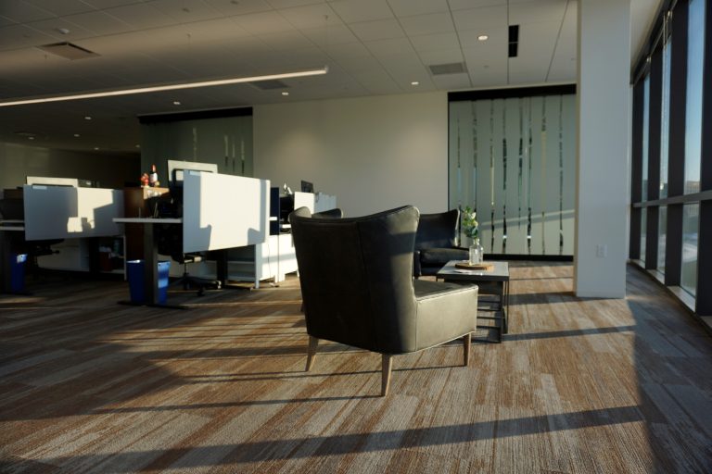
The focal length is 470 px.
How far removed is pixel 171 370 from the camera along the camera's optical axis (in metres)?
2.71

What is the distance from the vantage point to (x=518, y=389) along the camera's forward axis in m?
2.40

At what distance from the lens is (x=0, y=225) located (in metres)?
5.56

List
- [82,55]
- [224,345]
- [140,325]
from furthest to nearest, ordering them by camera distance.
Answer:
[82,55] → [140,325] → [224,345]

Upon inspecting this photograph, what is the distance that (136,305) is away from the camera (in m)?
4.59

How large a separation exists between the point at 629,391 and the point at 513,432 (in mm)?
854

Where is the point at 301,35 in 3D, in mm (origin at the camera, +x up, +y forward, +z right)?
(2591, 6031, -697)

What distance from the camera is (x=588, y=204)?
489cm

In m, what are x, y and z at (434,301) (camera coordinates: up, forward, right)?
(-0.33, 2.38, 0.40)

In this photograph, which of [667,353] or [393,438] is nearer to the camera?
[393,438]

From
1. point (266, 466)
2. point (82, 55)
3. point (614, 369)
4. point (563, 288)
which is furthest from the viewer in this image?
point (82, 55)

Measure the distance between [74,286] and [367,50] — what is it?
4.92m

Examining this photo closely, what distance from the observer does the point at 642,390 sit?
2365 millimetres

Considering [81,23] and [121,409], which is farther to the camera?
[81,23]

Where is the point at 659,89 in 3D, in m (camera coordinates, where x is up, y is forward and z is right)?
(1.90, 6.02, 3.89)

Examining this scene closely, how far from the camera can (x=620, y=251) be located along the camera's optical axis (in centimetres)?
480

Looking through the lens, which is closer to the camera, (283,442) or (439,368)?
(283,442)

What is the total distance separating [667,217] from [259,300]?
4.38 meters

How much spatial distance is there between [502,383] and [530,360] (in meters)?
0.49

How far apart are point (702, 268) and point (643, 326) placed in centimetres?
63

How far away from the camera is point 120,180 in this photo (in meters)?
18.6

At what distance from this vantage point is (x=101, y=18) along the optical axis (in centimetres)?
541

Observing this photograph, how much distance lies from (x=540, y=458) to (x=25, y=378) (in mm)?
2633
